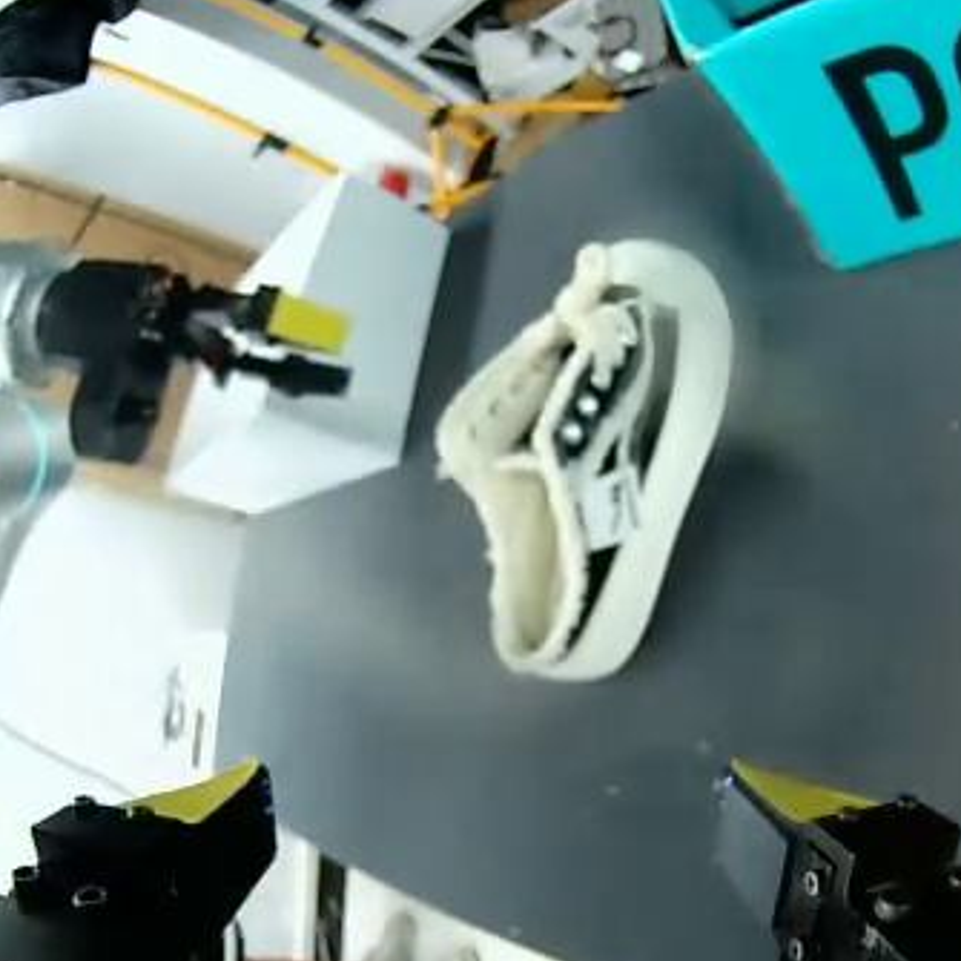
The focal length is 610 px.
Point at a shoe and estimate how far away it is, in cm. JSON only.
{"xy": [578, 440], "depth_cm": 26.7}
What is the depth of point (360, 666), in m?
0.517
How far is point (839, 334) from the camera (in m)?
0.264
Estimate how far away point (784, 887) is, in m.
0.078
